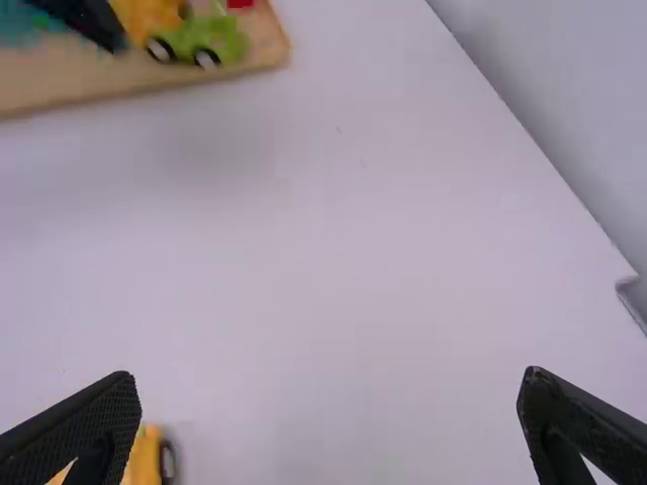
Please estimate how far the green toy car @ (202,40) lies from the spot at (192,364).
Answer: 298 millimeters
what depth is the green toy car @ (202,40) at
Answer: 375 millimeters
Range to the spot at (302,295)?
Answer: 295 millimeters
How much distance lies between the spot at (343,114) and the spot at (564,412), point to point?
Answer: 350 millimeters
What's the distance between the spot at (125,264) and the spot at (162,68)?
Answer: 213 millimeters
